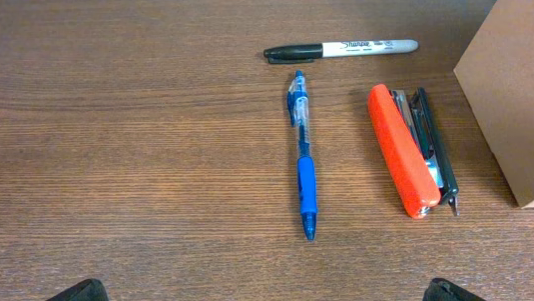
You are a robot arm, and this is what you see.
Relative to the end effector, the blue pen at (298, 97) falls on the right.
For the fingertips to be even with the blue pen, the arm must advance eighteen centimetres.
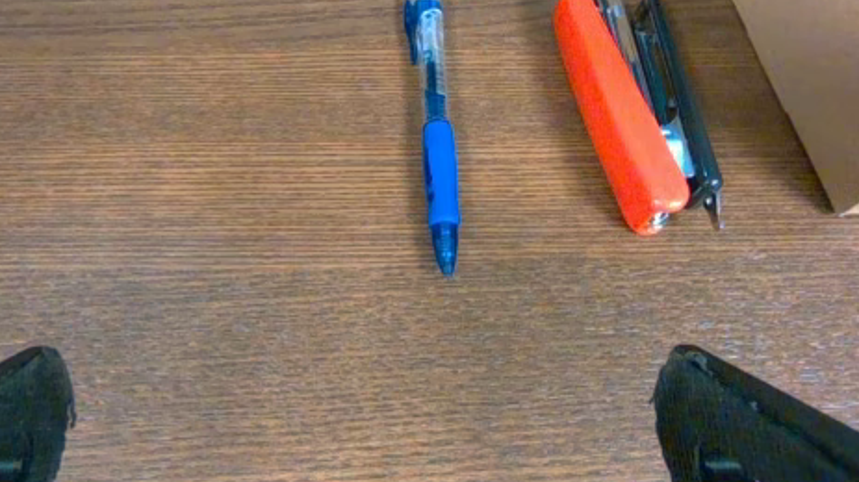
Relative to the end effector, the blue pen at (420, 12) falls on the right.
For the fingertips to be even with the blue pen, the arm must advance eighteen centimetres.
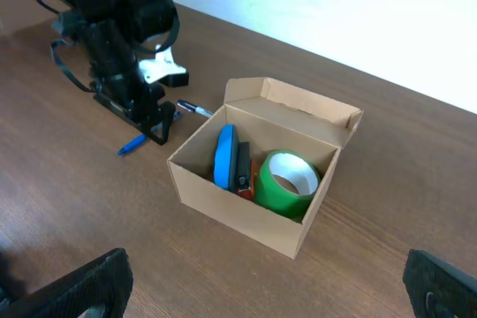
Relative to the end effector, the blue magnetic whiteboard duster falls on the left.
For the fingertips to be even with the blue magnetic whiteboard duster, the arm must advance thirty-one centimetres.
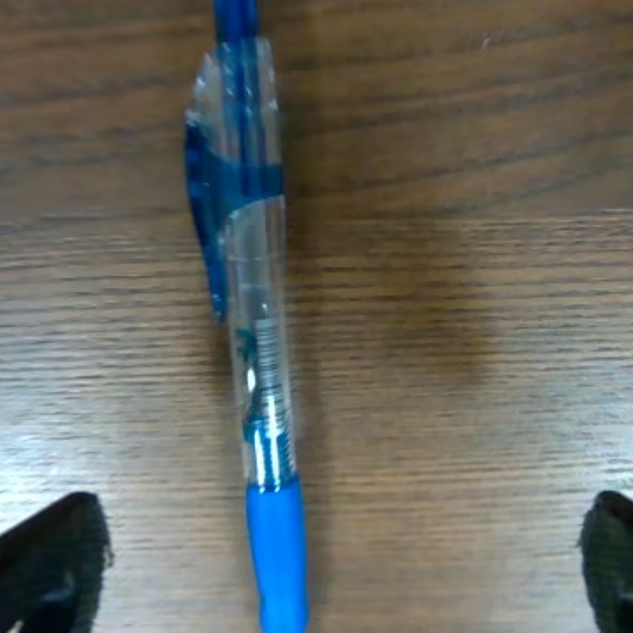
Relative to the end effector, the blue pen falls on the left.
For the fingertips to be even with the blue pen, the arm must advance two centimetres.
